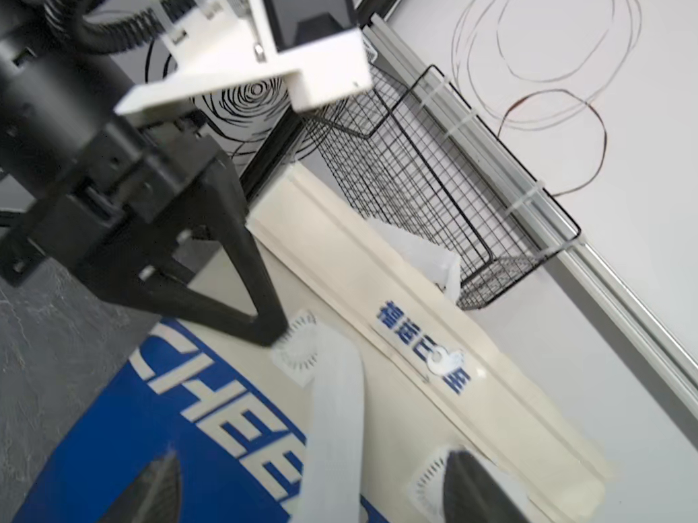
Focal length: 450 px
### At what distance from the camera does the point at (548, 6) appear?
0.525 metres

### Using depth, how far is the takeout bag seen at (211, 485) from the point at (505, 60)?
0.540 metres

### Which one is closer up, the takeout bag seen at (211, 485) or the point at (181, 222)?
the point at (181, 222)

### Need the farther of the point at (367, 314) and the point at (505, 60) from the camera.
the point at (505, 60)

### Is the distance from the camera to the point at (653, 34) greater than the distance to the point at (44, 488)? Write 1 for yes and 0 for no.
1

